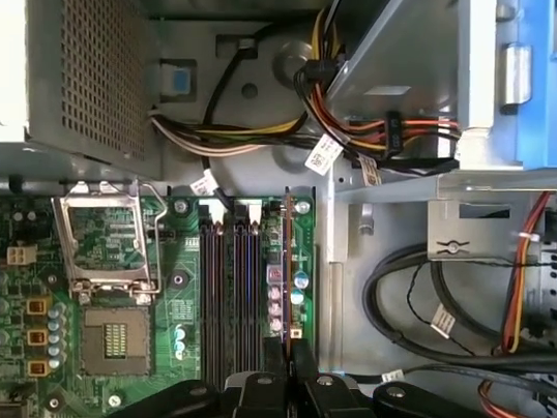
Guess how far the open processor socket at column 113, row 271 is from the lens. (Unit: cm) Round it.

approx. 23 centimeters

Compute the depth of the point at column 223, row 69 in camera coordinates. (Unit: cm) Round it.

approx. 25 centimeters

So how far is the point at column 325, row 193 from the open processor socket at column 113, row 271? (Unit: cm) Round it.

approx. 13 centimeters

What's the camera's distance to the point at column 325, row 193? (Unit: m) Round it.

approx. 0.26 meters

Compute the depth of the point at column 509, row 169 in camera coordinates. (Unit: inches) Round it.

approx. 4 inches

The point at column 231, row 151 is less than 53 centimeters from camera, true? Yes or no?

yes

